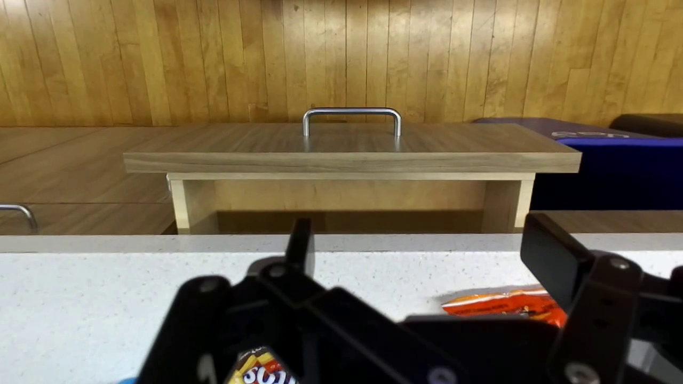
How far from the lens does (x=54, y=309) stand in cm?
36.5

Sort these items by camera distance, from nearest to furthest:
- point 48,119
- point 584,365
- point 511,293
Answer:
point 584,365 < point 511,293 < point 48,119

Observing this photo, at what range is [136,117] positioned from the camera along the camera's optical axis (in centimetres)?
115.3

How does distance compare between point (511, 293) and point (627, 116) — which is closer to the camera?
point (511, 293)

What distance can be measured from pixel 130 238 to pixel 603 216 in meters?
0.537

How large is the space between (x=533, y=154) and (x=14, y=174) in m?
0.809

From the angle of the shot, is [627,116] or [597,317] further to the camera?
[627,116]

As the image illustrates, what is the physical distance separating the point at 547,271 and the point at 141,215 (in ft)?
1.624

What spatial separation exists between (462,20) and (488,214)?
78.3 centimetres

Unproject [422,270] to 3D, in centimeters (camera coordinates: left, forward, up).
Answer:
(-7.0, 35.2, -7.5)

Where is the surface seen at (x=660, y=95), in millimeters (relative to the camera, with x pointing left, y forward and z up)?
(-921, 1139, 270)

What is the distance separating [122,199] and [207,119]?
644mm

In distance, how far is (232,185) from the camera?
0.488 meters

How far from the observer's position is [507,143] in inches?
15.68

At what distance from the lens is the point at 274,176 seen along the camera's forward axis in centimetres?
38.0

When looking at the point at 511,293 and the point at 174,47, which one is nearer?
the point at 511,293

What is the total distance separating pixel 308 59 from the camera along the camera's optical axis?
110.1 cm

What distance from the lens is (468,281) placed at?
0.356 meters

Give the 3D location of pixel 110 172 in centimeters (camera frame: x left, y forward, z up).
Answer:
(41.0, 68.1, 2.6)

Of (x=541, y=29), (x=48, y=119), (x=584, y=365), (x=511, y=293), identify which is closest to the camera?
(x=584, y=365)

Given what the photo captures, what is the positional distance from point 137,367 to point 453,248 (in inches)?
13.04

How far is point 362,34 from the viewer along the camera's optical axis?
3.546ft

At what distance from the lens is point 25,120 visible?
115.8 cm
